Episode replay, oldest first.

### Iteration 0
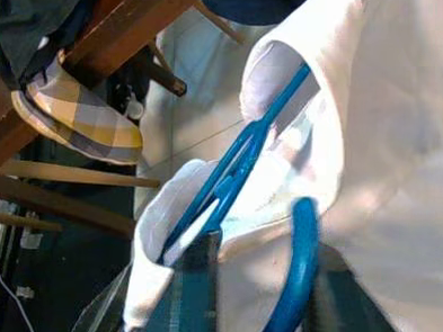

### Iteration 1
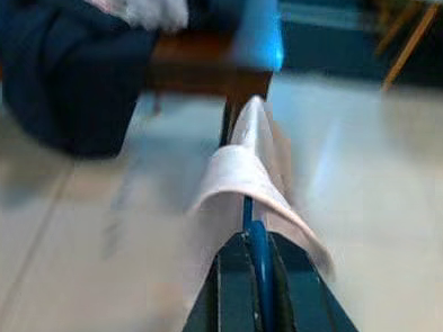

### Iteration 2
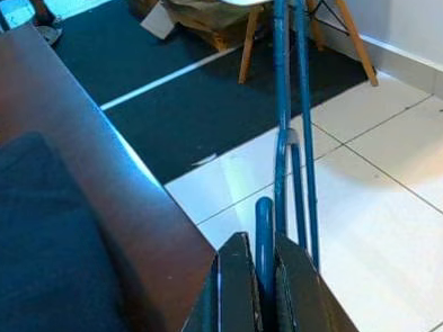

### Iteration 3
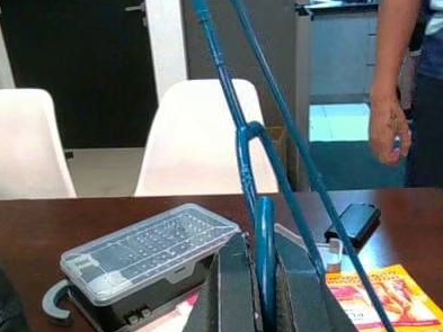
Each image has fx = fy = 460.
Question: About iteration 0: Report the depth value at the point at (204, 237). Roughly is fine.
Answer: 0.10 meters, roughly.

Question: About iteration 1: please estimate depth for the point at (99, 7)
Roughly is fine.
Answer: 0.58 meters, roughly.

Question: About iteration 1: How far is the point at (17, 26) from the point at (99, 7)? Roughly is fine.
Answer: Best guess: 0.11 meters.

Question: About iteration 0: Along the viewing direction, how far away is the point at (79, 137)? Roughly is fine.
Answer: 0.74 meters.

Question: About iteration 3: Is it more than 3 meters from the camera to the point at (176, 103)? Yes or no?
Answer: No

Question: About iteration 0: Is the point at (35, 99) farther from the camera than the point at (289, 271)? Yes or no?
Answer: Yes

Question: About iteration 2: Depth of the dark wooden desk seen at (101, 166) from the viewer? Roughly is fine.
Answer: I'd estimate 0.32 meters.

